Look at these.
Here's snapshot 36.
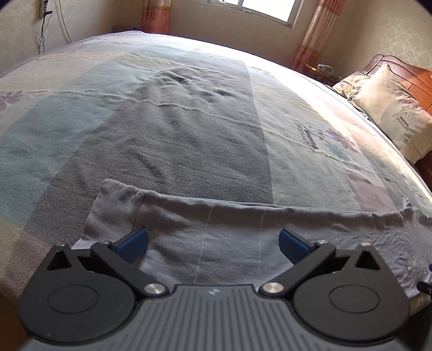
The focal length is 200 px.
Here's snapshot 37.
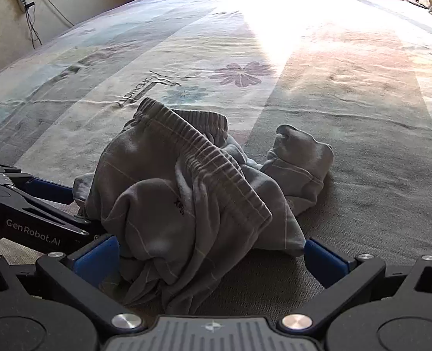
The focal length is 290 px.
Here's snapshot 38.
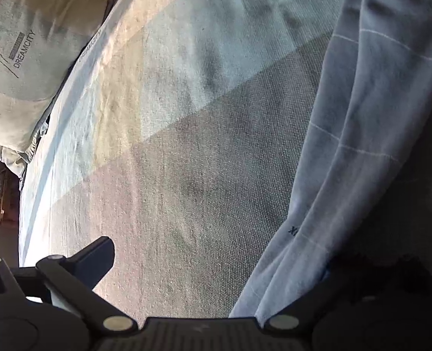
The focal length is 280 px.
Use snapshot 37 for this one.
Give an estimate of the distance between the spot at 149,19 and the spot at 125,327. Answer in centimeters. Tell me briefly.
About 112.5 cm, straight-line.

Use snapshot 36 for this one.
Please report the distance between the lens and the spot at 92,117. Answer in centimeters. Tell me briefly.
24.7 cm, roughly.

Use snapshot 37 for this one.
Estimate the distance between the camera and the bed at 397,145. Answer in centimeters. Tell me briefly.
29.0 cm from the camera.

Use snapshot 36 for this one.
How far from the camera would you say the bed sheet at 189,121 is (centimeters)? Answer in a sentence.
That's 28.9 cm.

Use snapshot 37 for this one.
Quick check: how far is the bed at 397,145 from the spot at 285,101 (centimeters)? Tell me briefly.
Close to 16.7 cm.

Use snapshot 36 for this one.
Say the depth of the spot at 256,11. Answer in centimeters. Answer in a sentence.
The spot at 256,11 sits about 173.4 cm away.

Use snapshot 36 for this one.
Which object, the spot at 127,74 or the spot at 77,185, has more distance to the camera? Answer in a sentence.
That's the spot at 127,74.

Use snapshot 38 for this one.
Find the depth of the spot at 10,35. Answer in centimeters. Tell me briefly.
Roughly 40.5 cm.

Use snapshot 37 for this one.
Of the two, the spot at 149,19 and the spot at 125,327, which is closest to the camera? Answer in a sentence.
It's the spot at 125,327.

